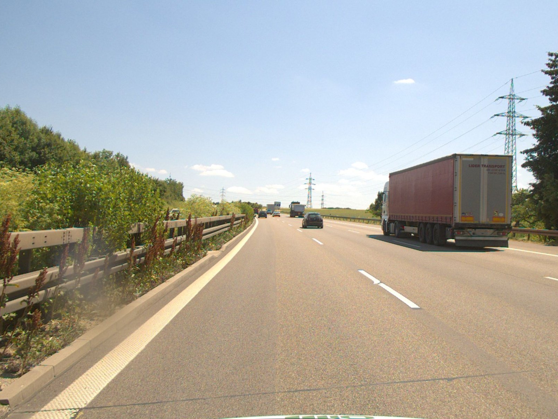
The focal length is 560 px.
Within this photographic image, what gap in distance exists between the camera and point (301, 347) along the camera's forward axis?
6487 mm

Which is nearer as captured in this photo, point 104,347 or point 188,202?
point 104,347

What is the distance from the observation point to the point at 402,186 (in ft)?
112

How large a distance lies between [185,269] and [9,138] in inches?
2137

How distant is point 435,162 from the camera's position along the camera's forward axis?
27171mm

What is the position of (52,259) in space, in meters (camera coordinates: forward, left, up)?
(7.50, 2.97, -0.62)

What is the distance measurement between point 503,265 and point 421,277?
4750mm

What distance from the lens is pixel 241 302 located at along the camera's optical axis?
968 cm

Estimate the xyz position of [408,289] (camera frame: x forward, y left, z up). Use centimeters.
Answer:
(1156, -267, -157)

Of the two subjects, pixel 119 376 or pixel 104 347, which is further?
pixel 104 347

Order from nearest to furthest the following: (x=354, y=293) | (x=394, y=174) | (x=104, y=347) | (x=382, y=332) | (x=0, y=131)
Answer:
(x=104, y=347)
(x=382, y=332)
(x=354, y=293)
(x=394, y=174)
(x=0, y=131)

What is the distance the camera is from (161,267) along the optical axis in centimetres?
1080

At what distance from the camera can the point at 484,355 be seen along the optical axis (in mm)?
6125

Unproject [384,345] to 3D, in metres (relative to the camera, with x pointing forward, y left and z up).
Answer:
(6.59, -1.24, -1.52)

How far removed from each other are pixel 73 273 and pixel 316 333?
3.15 metres

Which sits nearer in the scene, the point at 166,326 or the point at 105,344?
the point at 105,344

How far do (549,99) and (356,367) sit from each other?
123 feet

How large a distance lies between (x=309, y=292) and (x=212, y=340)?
4434 millimetres

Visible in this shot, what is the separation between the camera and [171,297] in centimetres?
1020

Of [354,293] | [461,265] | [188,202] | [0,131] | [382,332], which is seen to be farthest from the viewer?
[0,131]

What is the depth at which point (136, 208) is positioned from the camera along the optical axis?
9.18 m

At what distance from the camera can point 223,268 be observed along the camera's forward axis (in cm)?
1582

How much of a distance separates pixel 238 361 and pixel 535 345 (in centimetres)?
361
